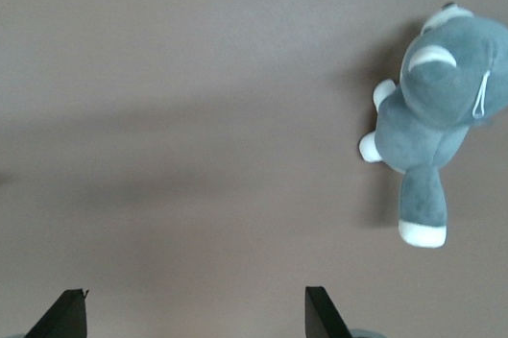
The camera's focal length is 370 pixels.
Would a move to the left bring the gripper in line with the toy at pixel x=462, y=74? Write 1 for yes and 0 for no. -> 0
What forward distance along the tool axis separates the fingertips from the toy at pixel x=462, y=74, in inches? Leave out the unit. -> 7.9
